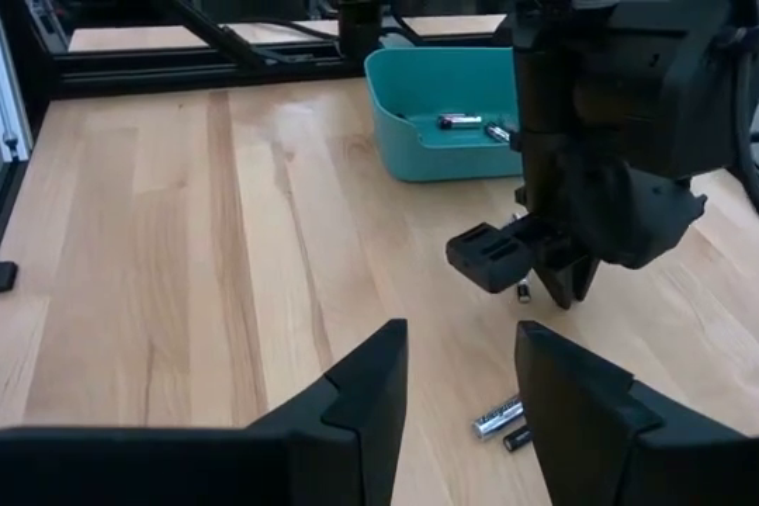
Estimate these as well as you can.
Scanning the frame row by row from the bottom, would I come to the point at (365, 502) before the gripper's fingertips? yes
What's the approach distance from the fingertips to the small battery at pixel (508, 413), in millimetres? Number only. 144
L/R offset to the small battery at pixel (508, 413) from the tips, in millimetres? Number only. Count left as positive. -44
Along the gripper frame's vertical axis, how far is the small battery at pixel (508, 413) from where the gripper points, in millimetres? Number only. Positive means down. 144
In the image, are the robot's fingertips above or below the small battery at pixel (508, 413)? above
